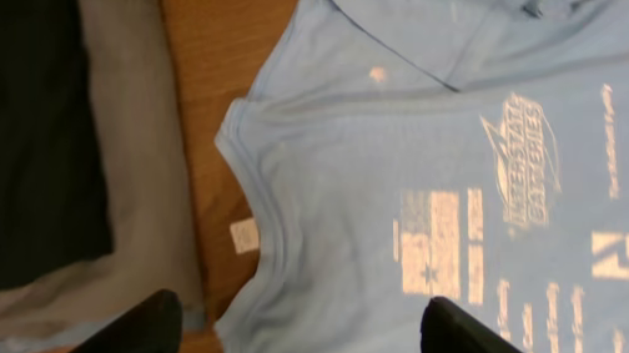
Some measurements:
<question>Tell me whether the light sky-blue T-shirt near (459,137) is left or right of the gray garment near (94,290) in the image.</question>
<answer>right</answer>
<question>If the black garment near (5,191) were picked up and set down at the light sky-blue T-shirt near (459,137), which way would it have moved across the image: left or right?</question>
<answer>right</answer>
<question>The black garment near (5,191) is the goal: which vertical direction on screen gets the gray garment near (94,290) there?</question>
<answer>up</answer>
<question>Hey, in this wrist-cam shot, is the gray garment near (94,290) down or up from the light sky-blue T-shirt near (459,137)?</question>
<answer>down</answer>
